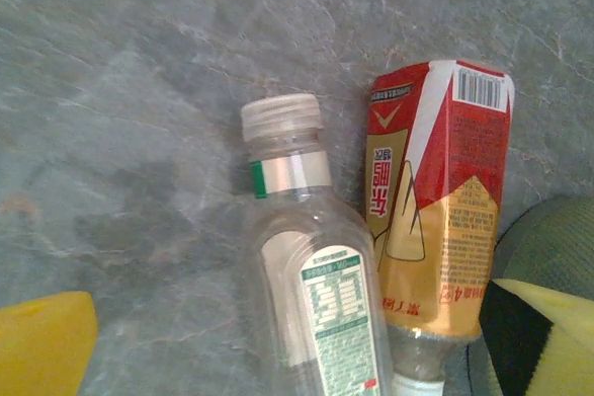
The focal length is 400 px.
- To line up with the green-and-white label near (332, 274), does the gripper go right or left?
- right
- would sliding the gripper to the right take it further from the white-capped bottle?
- no
- Quick check: if the gripper pushes 9 centimetres straight ahead, do the fingertips go beyond the green-and-white label?
- yes
- Does a 9 centimetres forward stroke of the gripper leave the fingertips short of the white-capped bottle?
- no
